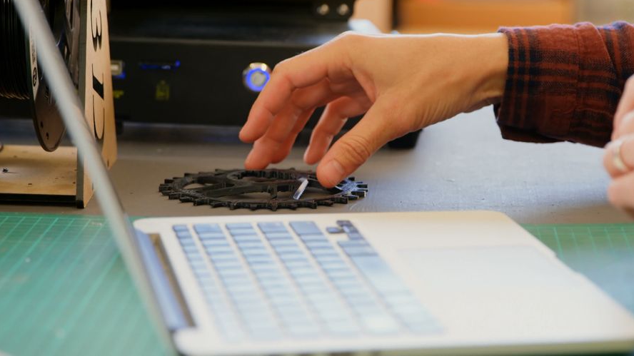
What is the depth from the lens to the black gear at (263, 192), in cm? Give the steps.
Edge pixels: (158, 189), (368, 189)
Real size parallel to the image plane ≈ 15.5 cm
Size in the image = 368 - 158 = 210 px
Focal length ≈ 1640 px
Distance from the camera = focal length * real size / size in the image = 1640 * 15.5 / 210 = 121.0 cm
